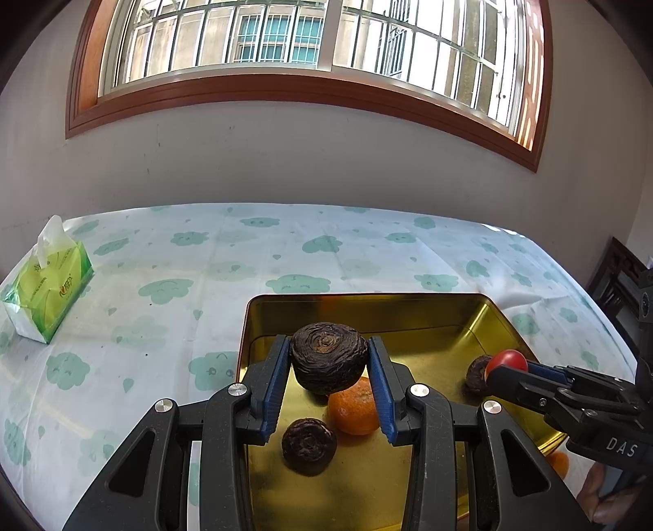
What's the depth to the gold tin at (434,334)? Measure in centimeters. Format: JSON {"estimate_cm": 24}
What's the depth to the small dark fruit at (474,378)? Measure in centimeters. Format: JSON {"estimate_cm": 18}
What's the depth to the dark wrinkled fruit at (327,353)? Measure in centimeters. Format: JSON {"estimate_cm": 11}
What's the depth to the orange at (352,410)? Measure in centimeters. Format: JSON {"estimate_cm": 14}
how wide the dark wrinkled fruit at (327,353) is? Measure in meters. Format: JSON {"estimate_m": 0.03}
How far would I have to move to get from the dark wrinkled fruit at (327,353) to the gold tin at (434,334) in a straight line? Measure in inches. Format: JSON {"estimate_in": 7}
